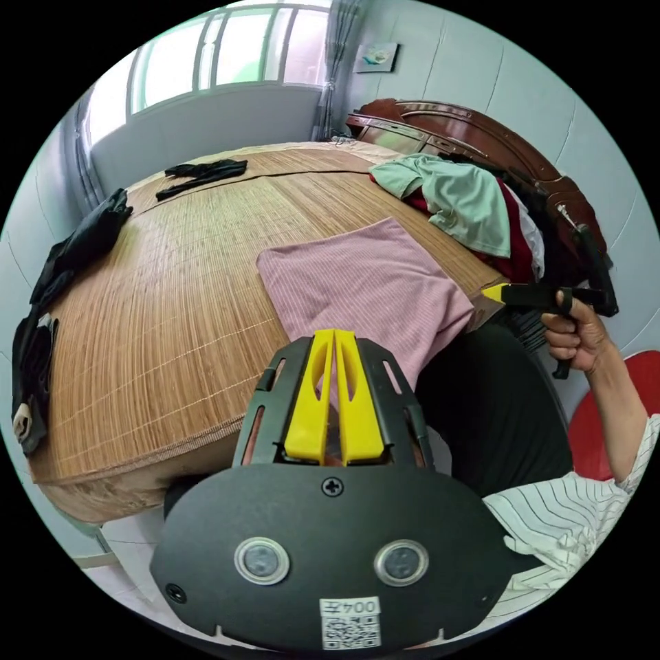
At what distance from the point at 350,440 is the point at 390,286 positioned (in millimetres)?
258

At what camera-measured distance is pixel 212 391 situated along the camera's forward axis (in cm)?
21.4

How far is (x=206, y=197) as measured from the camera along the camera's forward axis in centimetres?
47.7

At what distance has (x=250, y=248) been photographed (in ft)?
1.171

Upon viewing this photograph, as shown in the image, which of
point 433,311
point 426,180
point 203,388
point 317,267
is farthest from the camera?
point 426,180

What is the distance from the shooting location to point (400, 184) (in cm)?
57.2

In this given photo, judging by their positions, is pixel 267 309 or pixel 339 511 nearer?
pixel 339 511

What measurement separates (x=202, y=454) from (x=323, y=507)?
23.7 cm

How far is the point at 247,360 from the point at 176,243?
385mm

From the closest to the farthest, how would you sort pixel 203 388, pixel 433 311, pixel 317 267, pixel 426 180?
pixel 203 388, pixel 433 311, pixel 317 267, pixel 426 180

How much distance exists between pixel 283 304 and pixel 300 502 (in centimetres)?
25.1

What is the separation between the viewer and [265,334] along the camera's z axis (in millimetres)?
266

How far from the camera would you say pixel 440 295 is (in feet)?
0.894

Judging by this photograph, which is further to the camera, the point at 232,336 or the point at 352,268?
the point at 352,268

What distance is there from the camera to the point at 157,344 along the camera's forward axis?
0.229 metres

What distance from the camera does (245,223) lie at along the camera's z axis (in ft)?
1.332

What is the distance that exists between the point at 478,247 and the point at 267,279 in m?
0.619

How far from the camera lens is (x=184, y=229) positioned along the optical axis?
14.87 inches

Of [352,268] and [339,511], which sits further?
[352,268]

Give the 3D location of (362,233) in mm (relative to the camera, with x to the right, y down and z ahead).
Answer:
(61, -201, 345)

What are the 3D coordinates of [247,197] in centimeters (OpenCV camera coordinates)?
(-26.2, -43.7, 48.5)

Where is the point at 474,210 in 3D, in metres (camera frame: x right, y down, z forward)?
(0.444, -0.394, 0.429)

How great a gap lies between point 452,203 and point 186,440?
0.810 m
